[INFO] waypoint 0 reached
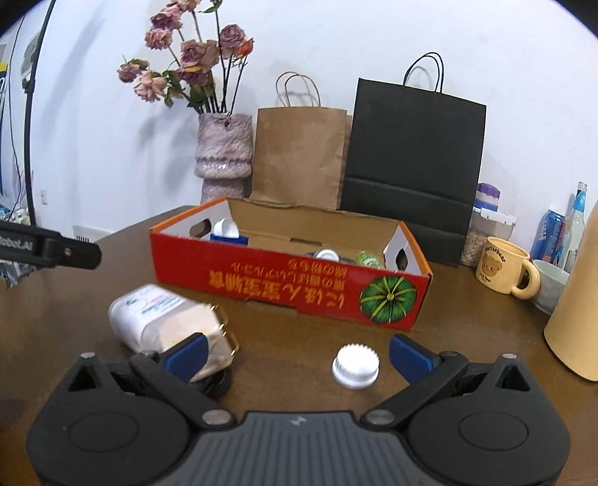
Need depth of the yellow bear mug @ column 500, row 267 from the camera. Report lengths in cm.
39.3 centimeters
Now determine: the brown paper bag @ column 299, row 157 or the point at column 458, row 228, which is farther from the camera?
The brown paper bag @ column 299, row 157
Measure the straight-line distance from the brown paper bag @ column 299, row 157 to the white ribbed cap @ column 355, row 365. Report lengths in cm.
46.1 centimeters
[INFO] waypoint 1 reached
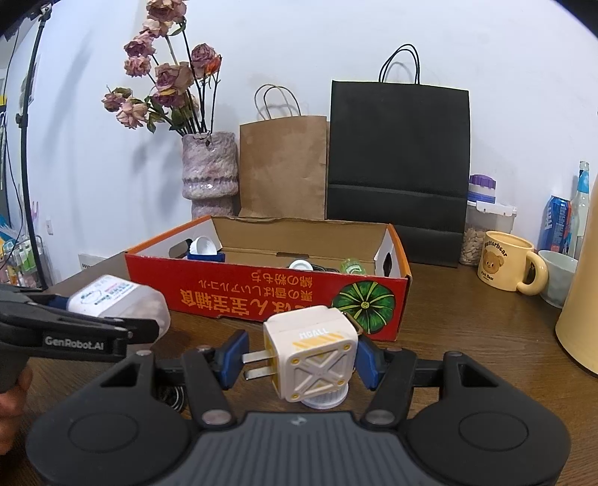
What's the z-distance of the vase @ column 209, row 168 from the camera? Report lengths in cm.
54.2 centimeters
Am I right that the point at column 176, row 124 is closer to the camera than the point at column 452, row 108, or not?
No
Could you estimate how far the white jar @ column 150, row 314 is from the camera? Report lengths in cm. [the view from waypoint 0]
20.5 centimeters
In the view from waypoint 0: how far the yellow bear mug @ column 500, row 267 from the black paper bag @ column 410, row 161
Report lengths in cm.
25.1 centimeters
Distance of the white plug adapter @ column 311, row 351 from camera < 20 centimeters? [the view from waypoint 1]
Yes
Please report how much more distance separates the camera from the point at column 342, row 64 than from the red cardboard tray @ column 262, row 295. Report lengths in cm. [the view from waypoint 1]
20.9 centimeters
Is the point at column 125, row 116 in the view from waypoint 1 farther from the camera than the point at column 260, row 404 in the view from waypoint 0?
Yes
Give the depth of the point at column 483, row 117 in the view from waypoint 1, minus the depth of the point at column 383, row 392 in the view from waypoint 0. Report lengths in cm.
21.7 centimeters
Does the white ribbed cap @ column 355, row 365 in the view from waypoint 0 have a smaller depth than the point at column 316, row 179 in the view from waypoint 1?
Yes
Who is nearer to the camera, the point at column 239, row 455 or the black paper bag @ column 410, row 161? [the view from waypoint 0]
The point at column 239, row 455
